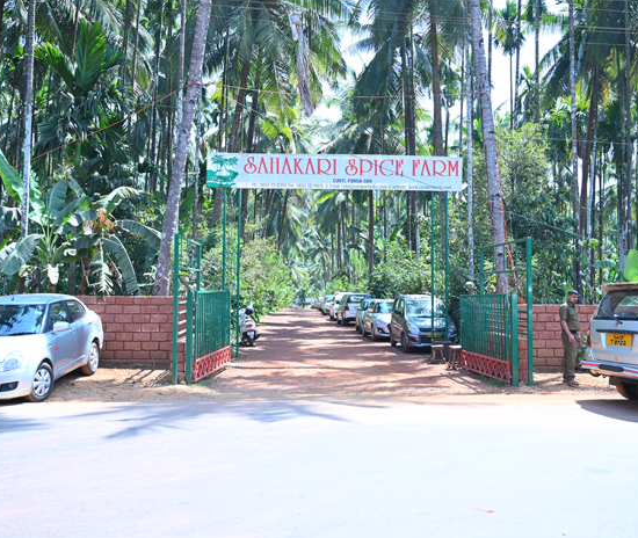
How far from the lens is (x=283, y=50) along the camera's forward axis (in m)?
23.0

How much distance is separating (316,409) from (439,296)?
10818 millimetres

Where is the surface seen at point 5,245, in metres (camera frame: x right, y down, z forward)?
(-7.70, -0.59, 16.03)

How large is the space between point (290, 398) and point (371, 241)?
96.4 feet

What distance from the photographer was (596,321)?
9.63m

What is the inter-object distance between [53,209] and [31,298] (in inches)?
175

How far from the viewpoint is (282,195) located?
53.6 meters

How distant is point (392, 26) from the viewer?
25.1 meters

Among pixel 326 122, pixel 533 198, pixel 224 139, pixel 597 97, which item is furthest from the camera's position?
pixel 326 122

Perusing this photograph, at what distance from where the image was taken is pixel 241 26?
2238 cm

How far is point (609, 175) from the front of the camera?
169ft

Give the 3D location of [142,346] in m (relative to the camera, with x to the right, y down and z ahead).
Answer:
(-3.64, 1.59, 13.42)

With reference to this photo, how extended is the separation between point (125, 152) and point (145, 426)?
13.8 m

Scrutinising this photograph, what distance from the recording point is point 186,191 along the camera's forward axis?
101 feet

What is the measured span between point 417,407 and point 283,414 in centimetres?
220

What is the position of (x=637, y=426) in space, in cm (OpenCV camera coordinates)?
(390, 193, 782)

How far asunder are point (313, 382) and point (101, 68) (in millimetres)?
11159

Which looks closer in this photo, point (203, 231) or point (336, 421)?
point (336, 421)

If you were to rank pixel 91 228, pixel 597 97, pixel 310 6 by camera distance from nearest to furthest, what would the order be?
pixel 91 228, pixel 310 6, pixel 597 97

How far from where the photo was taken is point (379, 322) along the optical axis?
22853mm

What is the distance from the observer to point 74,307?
12053mm

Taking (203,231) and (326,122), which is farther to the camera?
(326,122)

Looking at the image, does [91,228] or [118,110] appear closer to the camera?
[91,228]
